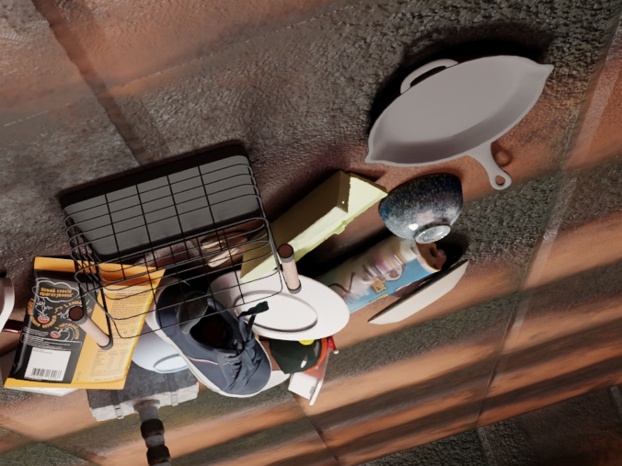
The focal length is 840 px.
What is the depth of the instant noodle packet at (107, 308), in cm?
108.9
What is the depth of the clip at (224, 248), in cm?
106.9
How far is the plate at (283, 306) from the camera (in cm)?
122.3
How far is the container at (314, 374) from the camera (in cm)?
148.6
